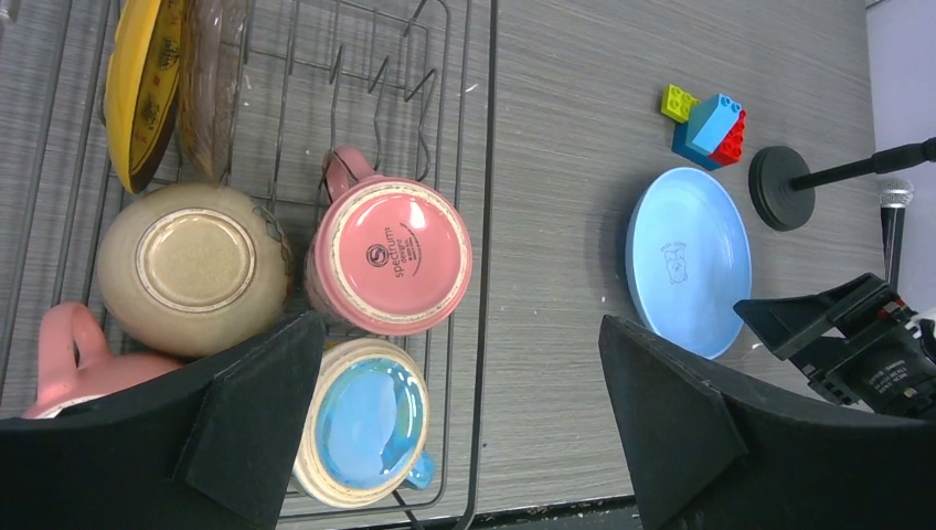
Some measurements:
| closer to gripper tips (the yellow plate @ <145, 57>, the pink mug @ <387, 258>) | The pink mug |
